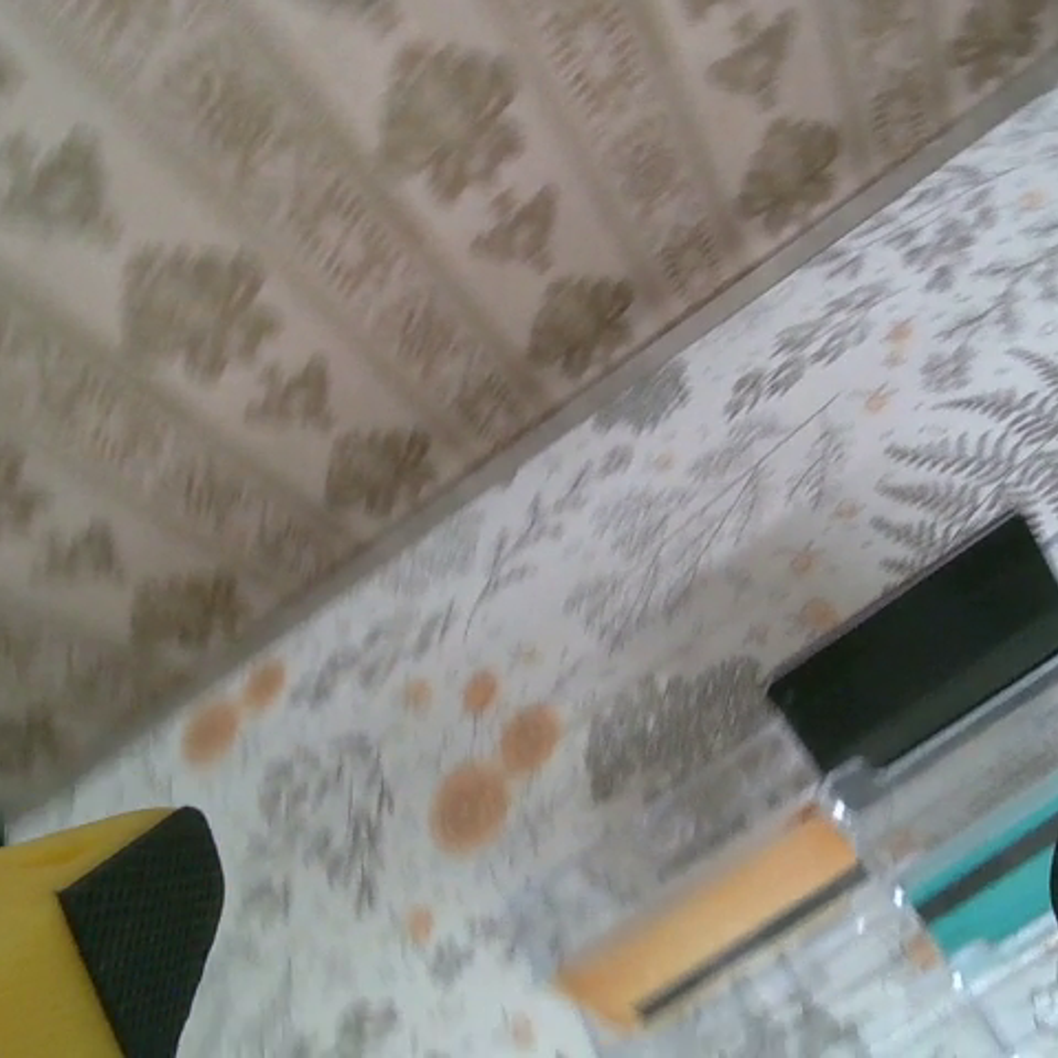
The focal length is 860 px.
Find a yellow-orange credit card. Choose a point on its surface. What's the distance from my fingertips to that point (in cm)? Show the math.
Where the fingertips would meet: at (632, 844), depth ~ 9.4 cm
Yellow-orange credit card: at (708, 913), depth ~ 25.4 cm
Forward = object depth - fingertip depth = 25.4 - 9.4 = 16.0 cm
Right of the fingertips ~ 2.6 cm
Down from the fingertips ~ 8.0 cm
Straight-line distance = sqrt(forward**2 + right**2 + down**2) = sqrt(16.0**2 + 2.6**2 + 8.0**2) = 18.1 cm
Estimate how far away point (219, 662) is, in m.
0.514
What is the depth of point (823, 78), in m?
0.439
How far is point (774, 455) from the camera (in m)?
0.417
